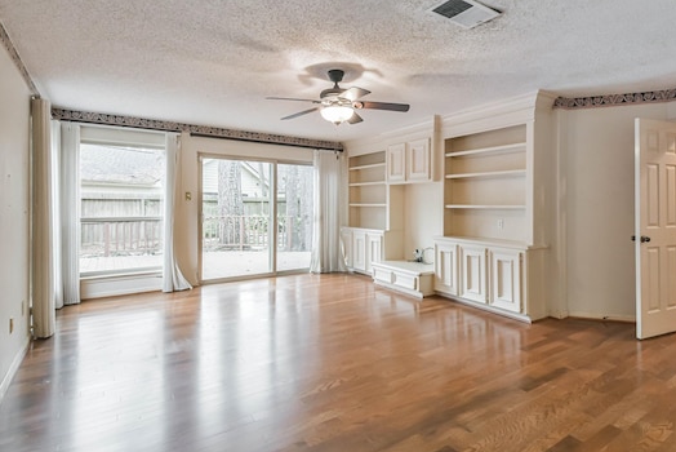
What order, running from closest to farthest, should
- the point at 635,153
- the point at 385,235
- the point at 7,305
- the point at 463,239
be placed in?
the point at 7,305
the point at 635,153
the point at 463,239
the point at 385,235

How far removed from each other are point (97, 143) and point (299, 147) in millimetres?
3069

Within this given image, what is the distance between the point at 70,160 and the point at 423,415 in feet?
17.2

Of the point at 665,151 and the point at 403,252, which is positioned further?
the point at 403,252

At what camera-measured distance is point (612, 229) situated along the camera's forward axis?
4.22 metres

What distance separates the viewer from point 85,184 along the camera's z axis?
5662mm

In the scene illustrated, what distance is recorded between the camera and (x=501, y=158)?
5.01 m

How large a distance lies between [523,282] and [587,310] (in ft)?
2.86

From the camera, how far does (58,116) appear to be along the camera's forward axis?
5187mm

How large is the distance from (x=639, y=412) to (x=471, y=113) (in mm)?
3583

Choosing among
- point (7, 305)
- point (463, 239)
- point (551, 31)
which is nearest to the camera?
point (551, 31)

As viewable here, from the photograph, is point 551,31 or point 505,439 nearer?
point 505,439

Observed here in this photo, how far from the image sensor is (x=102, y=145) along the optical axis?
5.64m

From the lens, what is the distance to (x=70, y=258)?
533 cm

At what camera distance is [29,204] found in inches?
155

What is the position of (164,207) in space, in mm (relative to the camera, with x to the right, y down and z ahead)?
(-2525, -284, 5940)

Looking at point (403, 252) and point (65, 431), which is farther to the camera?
point (403, 252)

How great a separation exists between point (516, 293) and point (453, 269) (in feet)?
3.19

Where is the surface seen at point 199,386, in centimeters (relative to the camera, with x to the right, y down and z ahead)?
(-99, 115, 295)

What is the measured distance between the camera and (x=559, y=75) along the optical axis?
3.52 m

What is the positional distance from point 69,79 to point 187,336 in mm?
2764

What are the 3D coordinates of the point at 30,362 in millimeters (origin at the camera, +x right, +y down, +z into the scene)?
(-2517, 1112, 3446)

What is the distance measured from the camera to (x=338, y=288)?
6.09 metres
